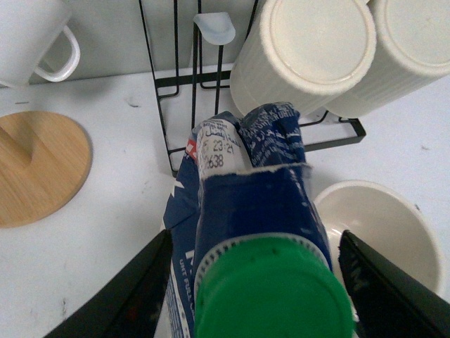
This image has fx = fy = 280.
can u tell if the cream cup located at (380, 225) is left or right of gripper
Right
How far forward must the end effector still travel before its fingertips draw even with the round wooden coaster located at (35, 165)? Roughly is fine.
~0.16 m
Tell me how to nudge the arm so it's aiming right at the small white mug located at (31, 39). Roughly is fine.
Left: 0.14 m, up: 0.05 m
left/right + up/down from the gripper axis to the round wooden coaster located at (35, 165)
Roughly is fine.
Left: 0.19 m, down: 0.06 m
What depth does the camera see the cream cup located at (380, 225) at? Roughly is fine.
~0.23 m
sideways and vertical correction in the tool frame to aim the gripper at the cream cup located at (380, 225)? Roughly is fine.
Right: 0.12 m, down: 0.08 m
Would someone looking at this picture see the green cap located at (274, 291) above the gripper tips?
No
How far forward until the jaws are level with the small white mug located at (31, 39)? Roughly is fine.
~0.13 m
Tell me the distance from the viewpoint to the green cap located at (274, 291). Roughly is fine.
~0.05 m
